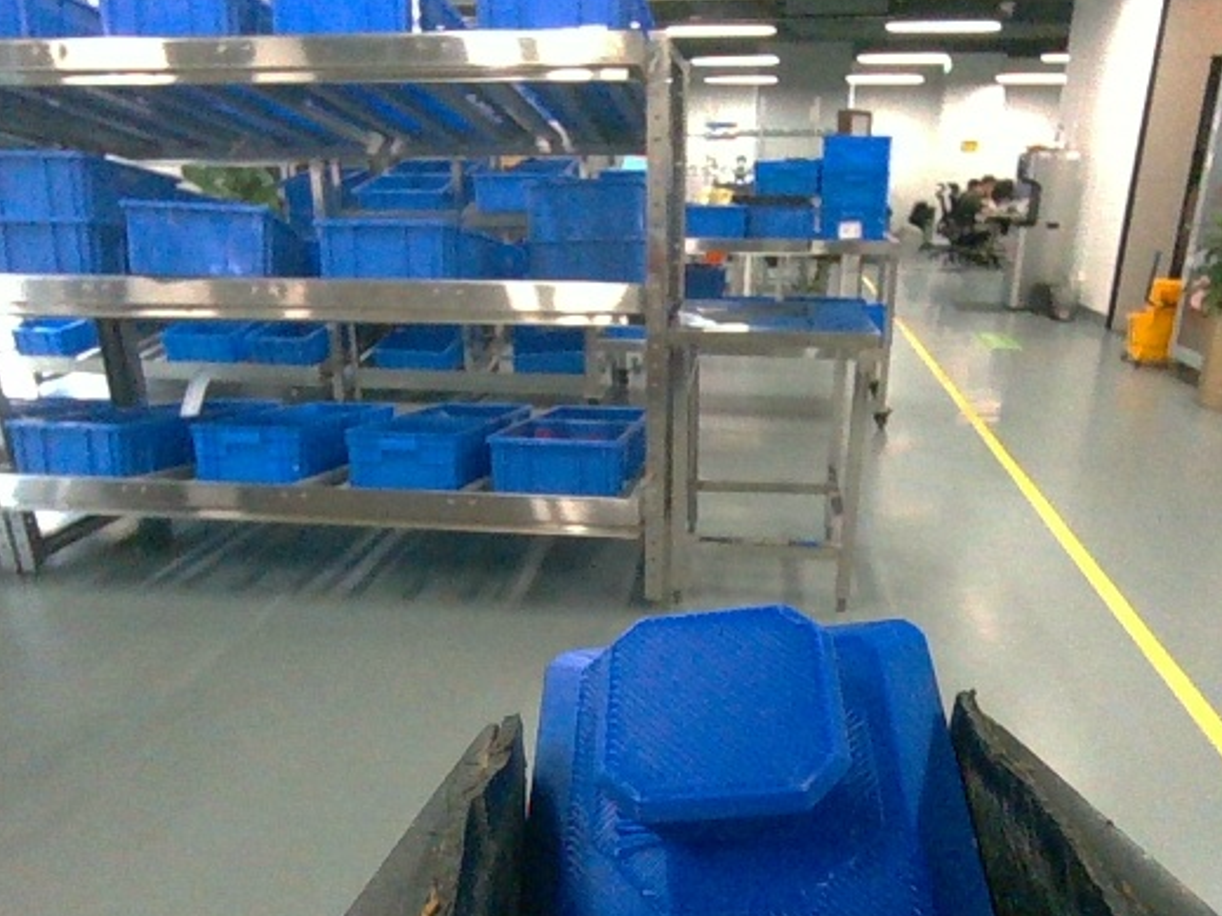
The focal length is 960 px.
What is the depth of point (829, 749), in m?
0.079
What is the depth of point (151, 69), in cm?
215.8
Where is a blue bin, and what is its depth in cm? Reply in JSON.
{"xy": [759, 910], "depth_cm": 7.8}
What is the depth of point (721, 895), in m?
0.080
